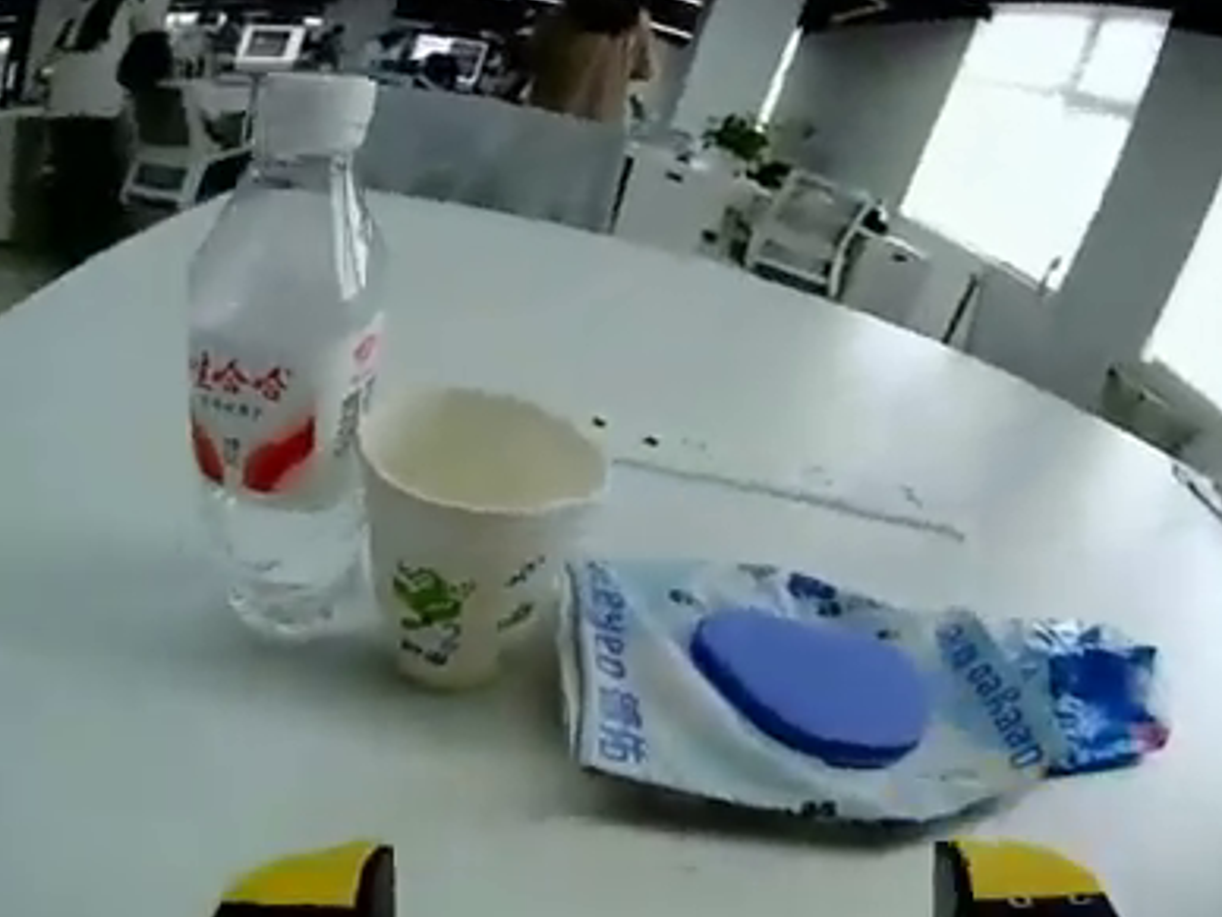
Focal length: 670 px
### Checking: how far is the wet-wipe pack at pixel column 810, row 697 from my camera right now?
236 millimeters

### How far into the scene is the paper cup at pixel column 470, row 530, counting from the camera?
167 millimeters

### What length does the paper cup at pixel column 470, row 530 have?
95 millimeters

